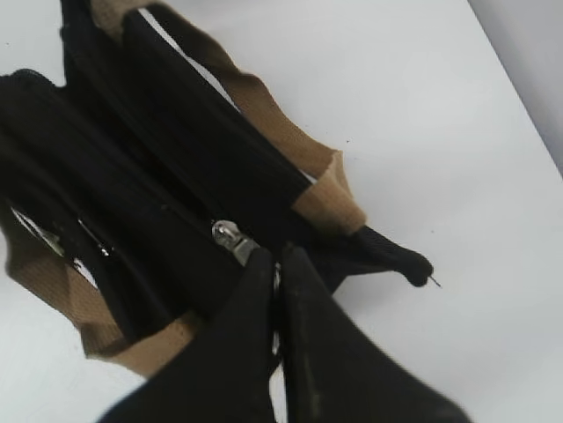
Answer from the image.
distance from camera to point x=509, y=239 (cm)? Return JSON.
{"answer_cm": 35.8}
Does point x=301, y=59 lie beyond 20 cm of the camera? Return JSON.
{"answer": true}
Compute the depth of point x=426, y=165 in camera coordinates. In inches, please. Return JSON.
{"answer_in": 14.1}
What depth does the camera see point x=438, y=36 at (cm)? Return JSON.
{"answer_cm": 36.6}
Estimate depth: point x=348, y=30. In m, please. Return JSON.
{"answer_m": 0.365}
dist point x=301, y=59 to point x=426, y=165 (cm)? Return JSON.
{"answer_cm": 13.6}
